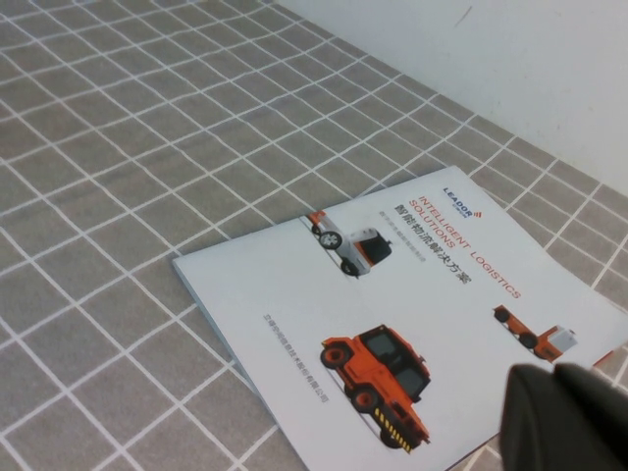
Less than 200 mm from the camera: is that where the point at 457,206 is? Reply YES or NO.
NO
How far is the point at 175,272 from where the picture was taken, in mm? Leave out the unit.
406
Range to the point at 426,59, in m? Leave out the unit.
0.671
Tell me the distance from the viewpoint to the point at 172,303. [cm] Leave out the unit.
38.7
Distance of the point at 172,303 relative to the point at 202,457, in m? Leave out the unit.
0.106
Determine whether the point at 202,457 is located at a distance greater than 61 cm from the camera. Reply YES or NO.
NO
